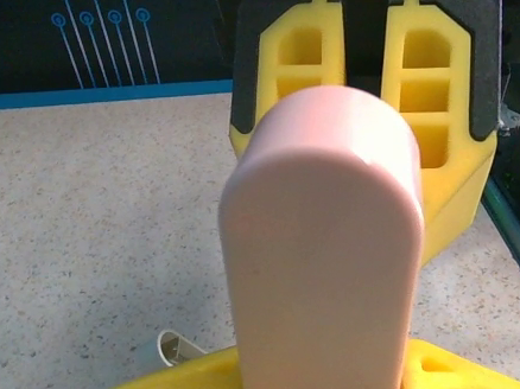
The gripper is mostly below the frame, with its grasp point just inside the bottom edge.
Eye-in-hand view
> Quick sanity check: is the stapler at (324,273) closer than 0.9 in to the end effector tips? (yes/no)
No.
